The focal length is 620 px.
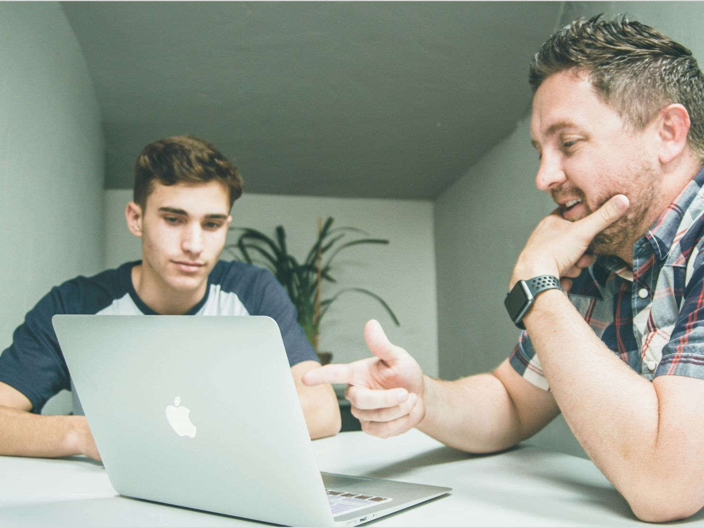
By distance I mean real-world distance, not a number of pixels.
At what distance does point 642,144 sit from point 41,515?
1123 millimetres

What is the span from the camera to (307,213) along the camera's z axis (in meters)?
4.56

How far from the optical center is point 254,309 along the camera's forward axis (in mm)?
1970

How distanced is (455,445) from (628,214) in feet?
1.77

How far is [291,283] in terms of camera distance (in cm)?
420

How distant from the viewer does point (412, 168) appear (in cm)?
418

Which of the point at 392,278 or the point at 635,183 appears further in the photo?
the point at 392,278

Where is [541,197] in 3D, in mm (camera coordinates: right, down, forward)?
(914, -323, 2974)

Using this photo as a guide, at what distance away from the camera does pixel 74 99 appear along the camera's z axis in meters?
2.71

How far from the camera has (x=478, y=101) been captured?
3257 mm

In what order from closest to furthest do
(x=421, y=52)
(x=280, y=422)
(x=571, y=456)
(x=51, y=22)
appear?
(x=280, y=422), (x=571, y=456), (x=51, y=22), (x=421, y=52)

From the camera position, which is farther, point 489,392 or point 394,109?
point 394,109

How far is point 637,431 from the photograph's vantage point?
2.58 feet

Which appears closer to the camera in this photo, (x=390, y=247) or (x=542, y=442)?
(x=542, y=442)

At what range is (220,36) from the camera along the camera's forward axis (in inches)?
107

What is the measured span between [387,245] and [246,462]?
4056 millimetres

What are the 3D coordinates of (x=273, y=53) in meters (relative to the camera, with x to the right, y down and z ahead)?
(-0.36, -0.96, 2.85)

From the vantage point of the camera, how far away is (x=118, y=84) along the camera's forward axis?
307cm

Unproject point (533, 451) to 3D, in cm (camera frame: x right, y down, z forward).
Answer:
(35, 37, 120)

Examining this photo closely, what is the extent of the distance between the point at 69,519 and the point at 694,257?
37.1 inches

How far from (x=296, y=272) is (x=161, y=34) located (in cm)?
187

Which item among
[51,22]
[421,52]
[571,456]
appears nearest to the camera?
[571,456]

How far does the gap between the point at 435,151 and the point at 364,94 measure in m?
0.84
